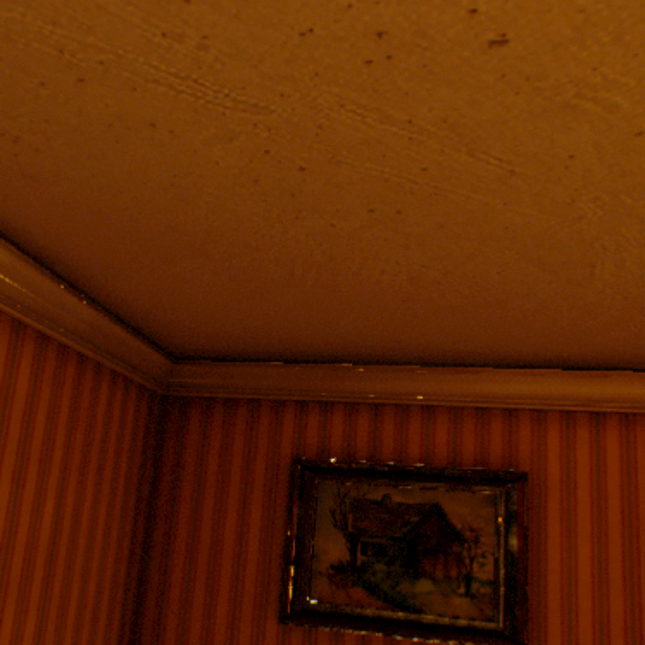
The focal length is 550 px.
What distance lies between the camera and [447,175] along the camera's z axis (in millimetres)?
1650

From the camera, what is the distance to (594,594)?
2.91 m

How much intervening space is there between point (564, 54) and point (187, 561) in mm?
3192

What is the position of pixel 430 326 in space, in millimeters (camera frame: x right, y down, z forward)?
(530, 44, 2790)

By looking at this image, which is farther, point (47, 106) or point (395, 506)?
point (395, 506)

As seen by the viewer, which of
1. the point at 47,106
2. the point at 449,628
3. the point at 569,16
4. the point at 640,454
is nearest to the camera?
the point at 569,16

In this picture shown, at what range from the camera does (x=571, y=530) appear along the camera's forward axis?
3.05 meters

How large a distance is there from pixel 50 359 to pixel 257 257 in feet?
3.84

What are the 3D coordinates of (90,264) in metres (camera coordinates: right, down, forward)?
(-0.98, -0.22, 2.36)

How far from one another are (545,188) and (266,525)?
8.22 ft

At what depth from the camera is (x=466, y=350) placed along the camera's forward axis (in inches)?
122

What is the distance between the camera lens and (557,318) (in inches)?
101

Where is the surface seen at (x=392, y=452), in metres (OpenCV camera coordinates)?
(0.43, 0.82, 3.35)

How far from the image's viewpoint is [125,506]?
124 inches

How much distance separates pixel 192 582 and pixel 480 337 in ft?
7.45

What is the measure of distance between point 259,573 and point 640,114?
2.93 m

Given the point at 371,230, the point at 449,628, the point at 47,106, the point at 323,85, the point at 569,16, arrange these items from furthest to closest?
1. the point at 449,628
2. the point at 371,230
3. the point at 47,106
4. the point at 323,85
5. the point at 569,16

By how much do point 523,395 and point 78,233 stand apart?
100 inches

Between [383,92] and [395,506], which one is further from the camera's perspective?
[395,506]

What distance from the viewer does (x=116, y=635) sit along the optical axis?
9.80ft

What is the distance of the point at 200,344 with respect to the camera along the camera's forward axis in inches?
131

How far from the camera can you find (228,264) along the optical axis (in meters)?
2.28

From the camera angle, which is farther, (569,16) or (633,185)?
(633,185)
